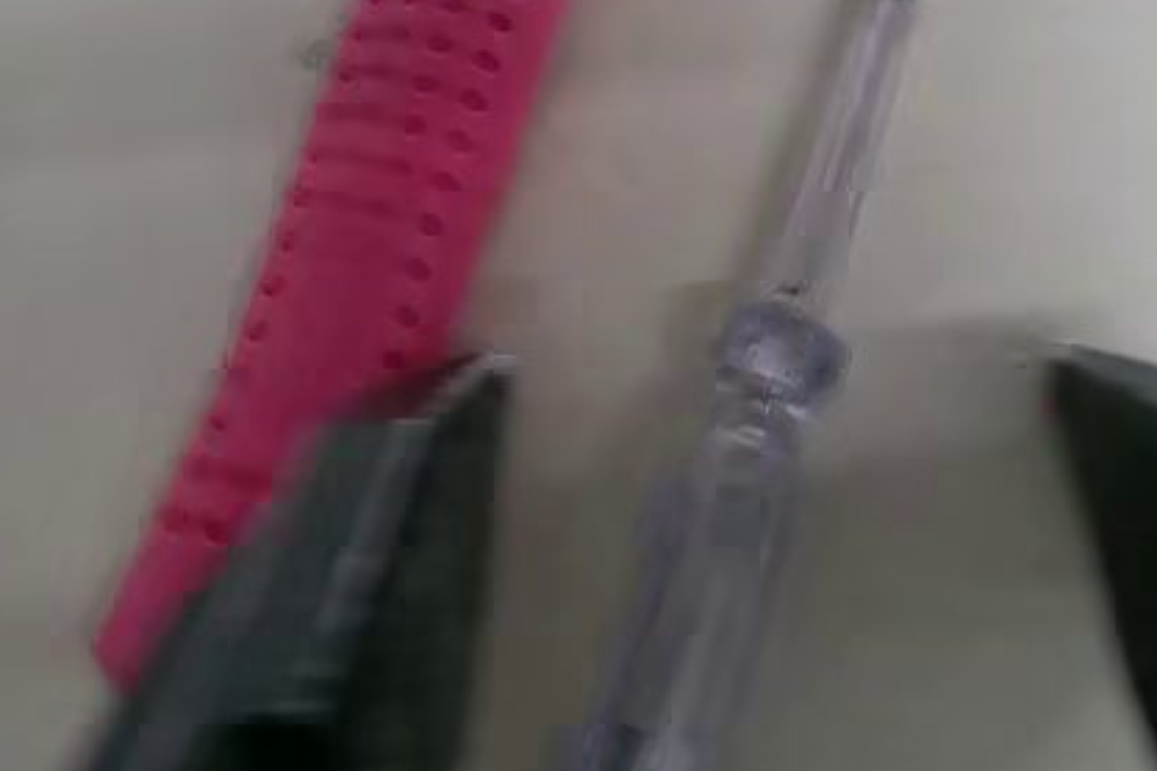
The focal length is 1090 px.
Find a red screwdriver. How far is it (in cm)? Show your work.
Pixel: (403, 170)
Endpoints: (305, 144), (493, 220)
Size in the image = sqrt((493 - 305)^2 + (220 - 144)^2) = 203 px
Real size: about 2.0 cm
Depth = focal length * real size / size in the image = 1090 * 2.0 / 203 = 10.7 cm
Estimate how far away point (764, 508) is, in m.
0.097
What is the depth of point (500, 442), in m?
0.103
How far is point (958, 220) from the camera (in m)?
0.105
